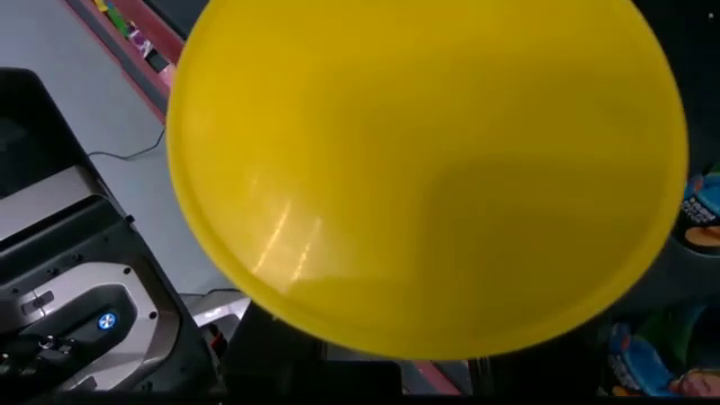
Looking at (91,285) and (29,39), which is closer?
(91,285)

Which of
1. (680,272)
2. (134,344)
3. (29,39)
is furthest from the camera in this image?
(29,39)

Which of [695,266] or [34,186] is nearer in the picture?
[695,266]

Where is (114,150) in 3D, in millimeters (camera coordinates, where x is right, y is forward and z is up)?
(-911, 1371, 201)

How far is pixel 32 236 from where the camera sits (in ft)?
1.316

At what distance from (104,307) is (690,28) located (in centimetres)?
59.6

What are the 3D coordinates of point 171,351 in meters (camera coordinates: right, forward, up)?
(-0.181, 0.358, -0.144)

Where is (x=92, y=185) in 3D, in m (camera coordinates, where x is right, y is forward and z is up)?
(-0.313, 0.433, 0.022)

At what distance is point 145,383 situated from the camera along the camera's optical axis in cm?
34.7

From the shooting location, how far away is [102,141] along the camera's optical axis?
1.382 metres

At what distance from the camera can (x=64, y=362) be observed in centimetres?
35.2

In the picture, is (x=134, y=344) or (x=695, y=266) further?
(x=134, y=344)

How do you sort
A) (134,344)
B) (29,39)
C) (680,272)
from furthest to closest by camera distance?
(29,39) → (134,344) → (680,272)

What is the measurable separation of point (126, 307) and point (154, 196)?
1.083 meters

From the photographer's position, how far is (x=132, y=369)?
346mm

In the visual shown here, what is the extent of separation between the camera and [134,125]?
140.2 cm

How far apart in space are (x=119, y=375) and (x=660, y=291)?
1.509ft

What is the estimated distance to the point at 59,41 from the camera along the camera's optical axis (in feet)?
4.830

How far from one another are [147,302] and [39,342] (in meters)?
0.099

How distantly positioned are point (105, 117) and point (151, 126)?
0.620ft

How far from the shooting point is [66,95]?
4.684ft

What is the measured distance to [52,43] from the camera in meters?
1.460

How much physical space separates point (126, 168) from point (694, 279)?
1.597m
